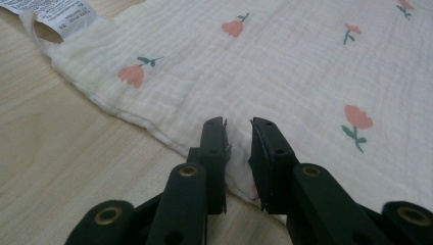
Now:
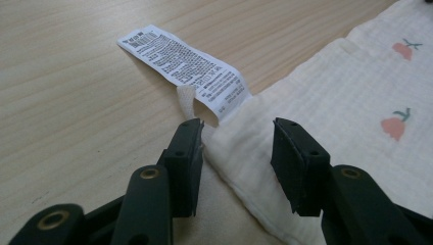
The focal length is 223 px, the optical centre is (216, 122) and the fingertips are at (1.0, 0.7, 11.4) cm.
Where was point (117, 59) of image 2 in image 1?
out of view
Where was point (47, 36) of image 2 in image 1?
out of view
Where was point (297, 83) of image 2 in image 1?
[150, 6]
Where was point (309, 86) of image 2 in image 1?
[162, 7]
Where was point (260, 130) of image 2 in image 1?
[109, 43]
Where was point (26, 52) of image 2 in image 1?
out of view
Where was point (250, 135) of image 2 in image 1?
[96, 46]
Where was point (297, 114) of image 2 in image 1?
[146, 29]
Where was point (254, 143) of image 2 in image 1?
[100, 52]
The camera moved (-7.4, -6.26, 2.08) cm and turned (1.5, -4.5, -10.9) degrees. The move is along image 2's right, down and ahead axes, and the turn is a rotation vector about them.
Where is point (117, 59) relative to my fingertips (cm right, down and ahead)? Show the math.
Same point in image 1: out of view, so can't triangulate
Depth ≈ 13.7 cm
Right of the camera = (x − centre x) × depth / focal length = (117 − 216) × 13.7 / 223 = -6.1 cm
Down from the camera = (y − centre y) × depth / focal length = (59 − 122) × 13.7 / 223 = -3.9 cm
From the fingertips = (right, down, depth) − fingertips = (-6.1, -3.9, 13.7) − (1.0, 0.7, 11.4) = (-7.1, -4.6, 2.3) cm
If I closed now, would that point be between the fingertips? no
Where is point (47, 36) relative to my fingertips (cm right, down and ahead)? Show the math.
Same point in image 1: out of view, so can't triangulate
Depth ≈ 13.9 cm
Right of the camera ≈ -10.7 cm
Down from the camera ≈ -5.5 cm
From the fingertips = (right, down, depth) − fingertips = (-10.7, -5.5, 13.9) − (1.0, 0.7, 11.4) = (-11.7, -6.2, 2.5) cm
If I closed now, would that point be between the fingertips? no
